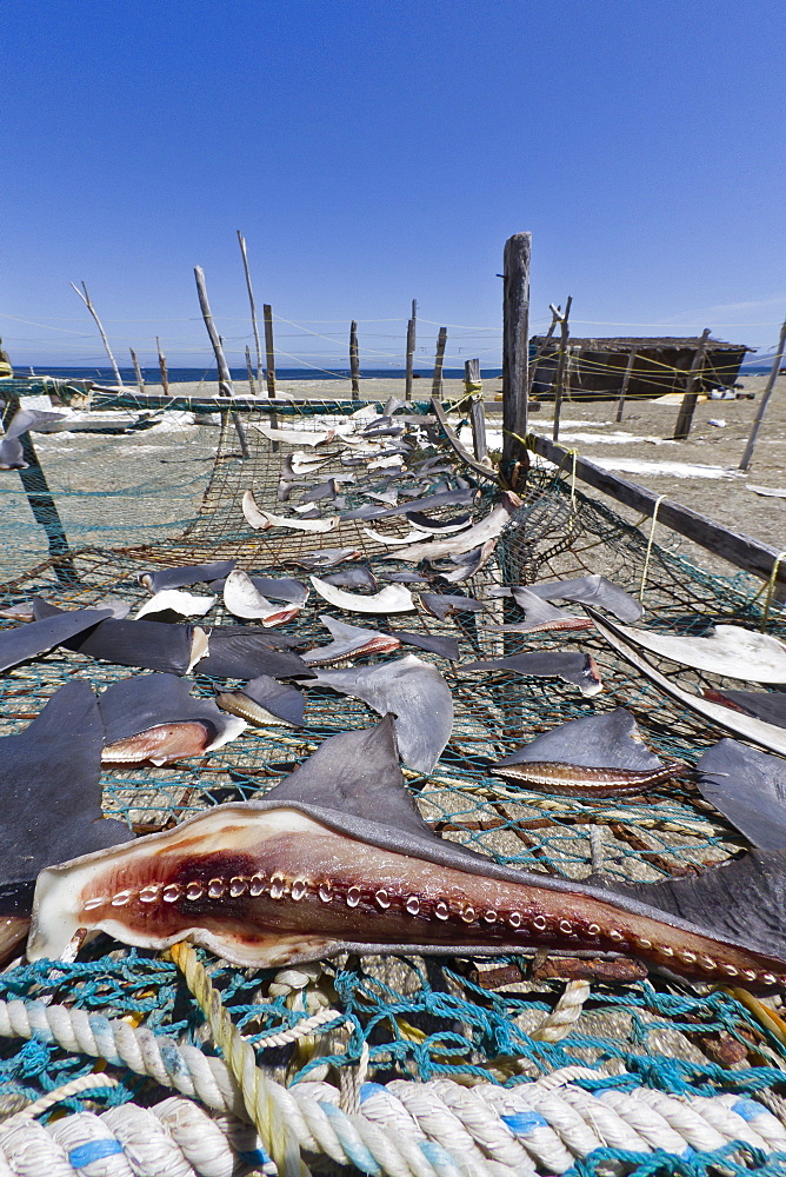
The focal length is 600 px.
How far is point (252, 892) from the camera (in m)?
1.013
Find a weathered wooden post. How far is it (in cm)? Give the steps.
Position in the image: (514, 356)
Edges: (514, 487), (517, 233)
Span in pixels = sqrt((517 - 514)**2 + (487 - 233)**2) = 254 px
Actual span ~ 114.4 cm
Depth = focal length * actual span / span in pixels = 600 * 114.4 / 254 = 270.2 cm
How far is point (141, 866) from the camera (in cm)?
104.2
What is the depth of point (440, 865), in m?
1.042
